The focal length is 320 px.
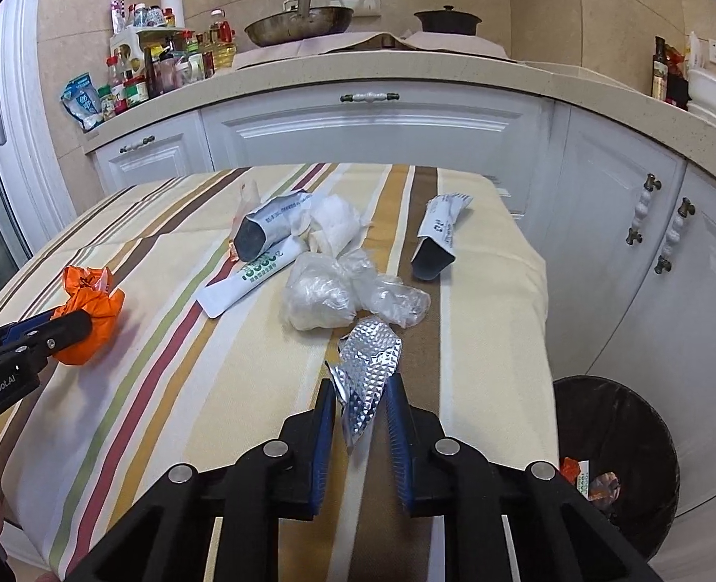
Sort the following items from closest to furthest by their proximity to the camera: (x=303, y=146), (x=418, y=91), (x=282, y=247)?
1. (x=282, y=247)
2. (x=418, y=91)
3. (x=303, y=146)

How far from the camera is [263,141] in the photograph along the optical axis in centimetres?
63.5

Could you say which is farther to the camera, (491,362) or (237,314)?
(237,314)

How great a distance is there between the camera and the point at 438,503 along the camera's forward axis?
0.061 m

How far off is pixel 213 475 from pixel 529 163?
797 millimetres

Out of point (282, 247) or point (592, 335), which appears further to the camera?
point (592, 335)

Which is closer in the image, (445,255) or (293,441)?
(293,441)

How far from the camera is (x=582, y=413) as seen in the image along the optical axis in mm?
322

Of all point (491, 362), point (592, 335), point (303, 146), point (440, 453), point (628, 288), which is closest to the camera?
point (440, 453)

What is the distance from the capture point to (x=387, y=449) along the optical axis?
0.407 ft

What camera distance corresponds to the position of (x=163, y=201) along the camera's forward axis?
40.2 cm

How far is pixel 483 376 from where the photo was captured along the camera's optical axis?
5.83 inches

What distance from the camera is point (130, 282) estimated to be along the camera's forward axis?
23.9cm

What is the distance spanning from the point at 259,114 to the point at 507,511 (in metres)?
0.740

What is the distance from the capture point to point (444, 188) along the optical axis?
1.118 ft

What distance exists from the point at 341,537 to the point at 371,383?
0.065 metres

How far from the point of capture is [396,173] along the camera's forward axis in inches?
15.08

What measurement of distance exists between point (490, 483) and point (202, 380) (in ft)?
0.503

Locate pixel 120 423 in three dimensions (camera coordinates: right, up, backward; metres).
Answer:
(-0.138, -0.073, -0.132)

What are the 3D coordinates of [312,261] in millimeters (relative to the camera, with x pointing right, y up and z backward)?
(-26, 17, -181)

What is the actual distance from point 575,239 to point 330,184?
0.513 meters

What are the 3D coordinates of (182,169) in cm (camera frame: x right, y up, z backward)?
(-43.8, 30.9, -66.2)

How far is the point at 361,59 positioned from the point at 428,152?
0.251m
